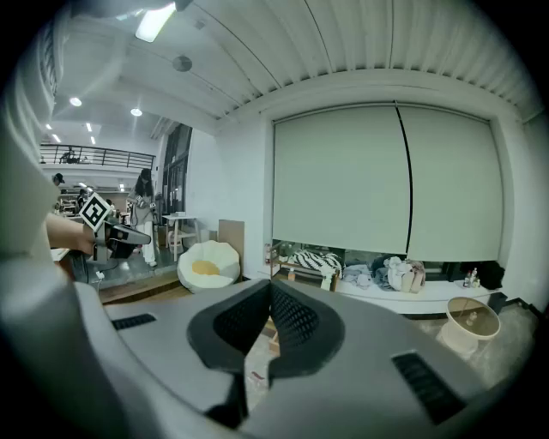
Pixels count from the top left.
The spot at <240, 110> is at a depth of 1743 millimetres.
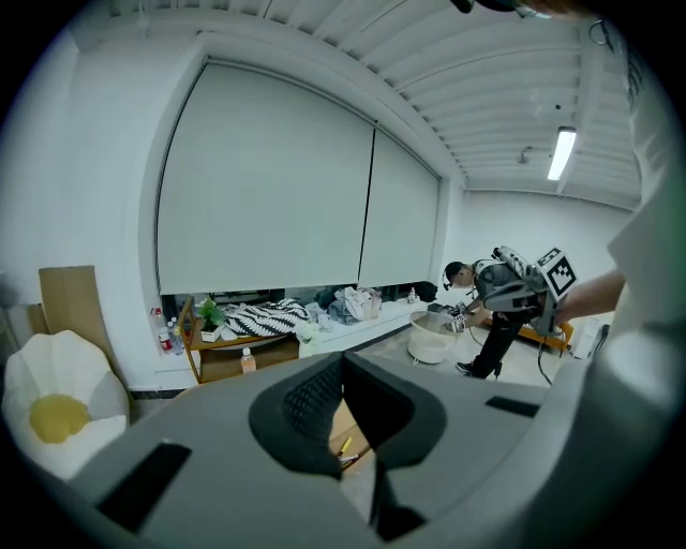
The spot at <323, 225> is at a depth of 1370 millimetres.
